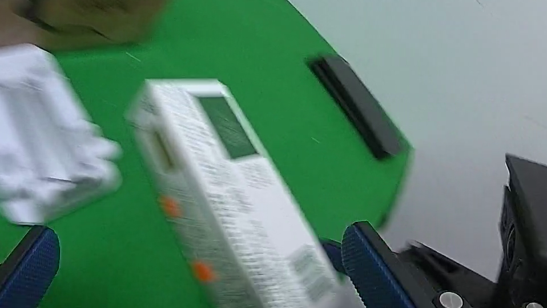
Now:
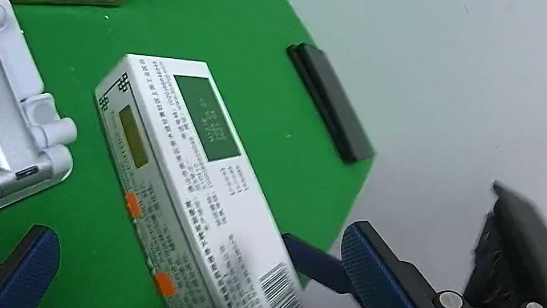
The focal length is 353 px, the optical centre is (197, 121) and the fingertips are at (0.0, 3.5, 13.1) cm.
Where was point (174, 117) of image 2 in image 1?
[194, 125]
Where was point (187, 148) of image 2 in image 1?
[208, 149]
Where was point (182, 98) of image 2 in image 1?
[200, 111]
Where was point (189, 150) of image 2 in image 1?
[209, 150]
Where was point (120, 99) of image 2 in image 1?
[148, 117]
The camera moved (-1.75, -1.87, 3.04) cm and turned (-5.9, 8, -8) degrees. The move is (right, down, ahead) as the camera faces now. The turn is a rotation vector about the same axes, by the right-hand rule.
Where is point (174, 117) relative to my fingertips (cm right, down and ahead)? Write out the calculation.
Same point in image 1: (194, 125)
Lens distortion: small
With the camera's turn undone = (194, 125) rotated by (5.9, -8, 8) degrees = (146, 85)
Shift in y = 85 - 117 = -32 px
Pixels from centre = 85 - 121 = -36 px
Depth = (focal length * move down - pixels from centre * move ahead) / shift = (353 * (-1.87) - (-36) * 3.04) / (-32) = (-660.11 - (-109.44)) / (-32) = -550.67 / (-32) = 17.2 cm
Right of the camera = (x - centre x) * depth / focal length = (174 - 197) * 17.2 / 353 = -1.1 cm
Down from the camera = (y - centre y) * depth / focal length = (117 - 121) * 17.2 / 353 = -0.2 cm
Offset = (right, down, depth) - fingertips = (-1.1, -0.2, 17.2) - (0.0, 3.5, 13.1) = (-1.1, -3.7, 4.1) cm
Is that point where the fingertips would close? no
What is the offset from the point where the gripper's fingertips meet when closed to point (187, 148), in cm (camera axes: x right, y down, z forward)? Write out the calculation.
Same point in image 1: (208, 149)
Lens distortion: small
With the camera's turn undone = (208, 149) rotated by (5.9, -8, 8) degrees = (157, 111)
Shift in y = 111 - 148 = -37 px
Pixels from centre = 111 - 121 = -10 px
Depth = (focal length * move down - pixels from centre * move ahead) / shift = (353 * (-1.87) - (-10) * 3.04) / (-37) = (-660.11 - (-30.4)) / (-37) = -629.71 / (-37) = 17.0 cm
Right of the camera = (x - centre x) * depth / focal length = (187 - 197) * 17.0 / 353 = -0.5 cm
Down from the camera = (y - centre y) * depth / focal length = (148 - 121) * 17.0 / 353 = 1.3 cm
Offset = (right, down, depth) - fingertips = (-0.5, 1.3, 17.0) - (0.0, 3.5, 13.1) = (-0.5, -2.2, 3.9) cm
Is that point where the fingertips would close? no
